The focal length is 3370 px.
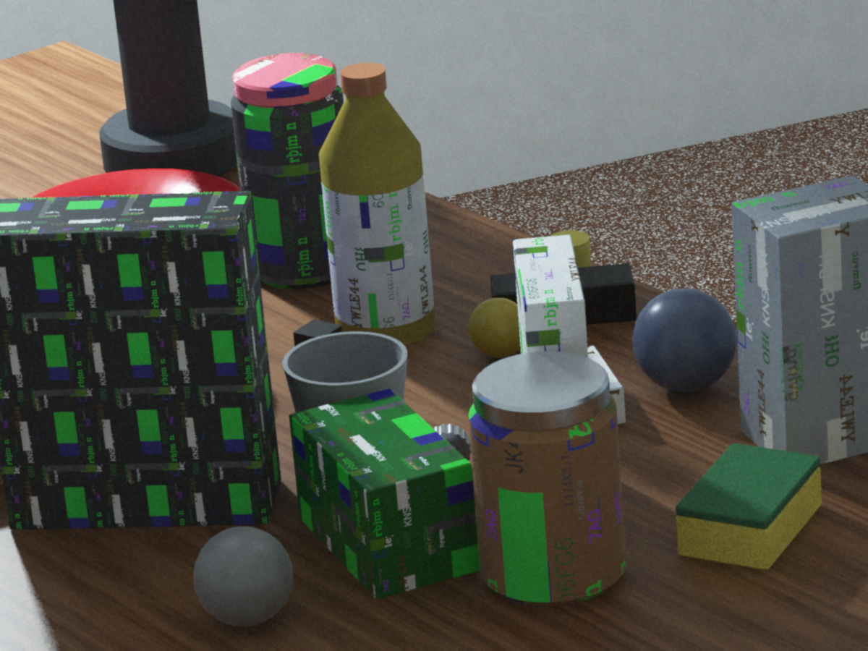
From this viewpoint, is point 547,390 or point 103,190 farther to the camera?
point 103,190

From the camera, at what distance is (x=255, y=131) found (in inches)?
91.43

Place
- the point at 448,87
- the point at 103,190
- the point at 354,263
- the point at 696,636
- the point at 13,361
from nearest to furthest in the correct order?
the point at 696,636 → the point at 13,361 → the point at 354,263 → the point at 103,190 → the point at 448,87

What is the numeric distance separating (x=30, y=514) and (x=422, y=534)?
0.27 metres

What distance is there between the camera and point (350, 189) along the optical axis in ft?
7.30

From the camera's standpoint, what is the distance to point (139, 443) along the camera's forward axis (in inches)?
80.05

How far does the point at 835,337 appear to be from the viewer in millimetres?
2034

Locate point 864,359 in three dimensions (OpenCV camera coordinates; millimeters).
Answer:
(261, 21, 2048)

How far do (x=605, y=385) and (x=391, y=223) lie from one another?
1.221 feet

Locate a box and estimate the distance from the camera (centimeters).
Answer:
(134, 363), 201.1 centimeters

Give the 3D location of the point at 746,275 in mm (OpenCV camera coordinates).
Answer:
(190, -30, 2053)

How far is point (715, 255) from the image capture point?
182.59 inches

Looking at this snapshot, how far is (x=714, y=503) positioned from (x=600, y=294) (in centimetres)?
33.8

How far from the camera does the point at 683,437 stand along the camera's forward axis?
6.934ft

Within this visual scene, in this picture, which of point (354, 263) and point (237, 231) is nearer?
point (237, 231)

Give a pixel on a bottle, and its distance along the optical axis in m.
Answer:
[376, 214], 2.230 m

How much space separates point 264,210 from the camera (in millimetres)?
2347

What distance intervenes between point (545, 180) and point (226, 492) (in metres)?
2.93

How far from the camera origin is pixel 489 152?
4.91 meters
